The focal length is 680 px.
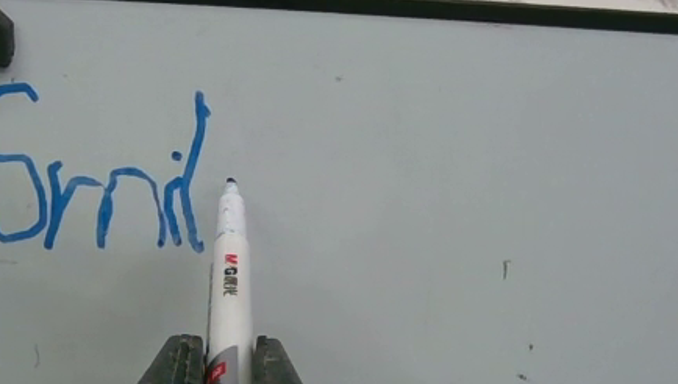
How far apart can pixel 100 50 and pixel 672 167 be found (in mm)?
182

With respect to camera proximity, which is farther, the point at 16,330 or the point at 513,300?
the point at 513,300

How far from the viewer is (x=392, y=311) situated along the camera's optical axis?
238 mm

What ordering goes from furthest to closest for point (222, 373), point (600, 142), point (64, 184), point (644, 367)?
point (644, 367) → point (600, 142) → point (64, 184) → point (222, 373)

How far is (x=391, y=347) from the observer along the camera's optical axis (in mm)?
244

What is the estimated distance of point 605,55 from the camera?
21.6 cm

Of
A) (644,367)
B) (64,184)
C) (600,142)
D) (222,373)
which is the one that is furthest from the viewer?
(644,367)

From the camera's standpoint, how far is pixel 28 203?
20.5 centimetres

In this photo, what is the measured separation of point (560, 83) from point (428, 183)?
0.158 feet

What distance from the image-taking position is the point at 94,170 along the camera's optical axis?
205 mm

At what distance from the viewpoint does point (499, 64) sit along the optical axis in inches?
8.35

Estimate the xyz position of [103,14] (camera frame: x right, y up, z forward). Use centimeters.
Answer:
(-6.6, 5.0, 19.0)

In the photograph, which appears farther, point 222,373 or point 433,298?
point 433,298

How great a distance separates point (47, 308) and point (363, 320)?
109 mm

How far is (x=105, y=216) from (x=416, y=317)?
11.2cm

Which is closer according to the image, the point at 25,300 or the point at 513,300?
the point at 25,300

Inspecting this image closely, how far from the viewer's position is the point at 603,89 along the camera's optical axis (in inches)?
8.66

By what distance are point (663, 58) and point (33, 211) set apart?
198mm

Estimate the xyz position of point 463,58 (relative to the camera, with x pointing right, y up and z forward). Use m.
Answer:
(0.036, 0.038, 0.210)

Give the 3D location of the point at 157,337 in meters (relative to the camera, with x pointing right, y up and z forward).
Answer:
(-0.064, -0.051, 0.229)

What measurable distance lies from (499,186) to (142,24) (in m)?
0.12

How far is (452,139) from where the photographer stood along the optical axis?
0.22 meters

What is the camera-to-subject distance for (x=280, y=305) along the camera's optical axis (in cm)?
23.1
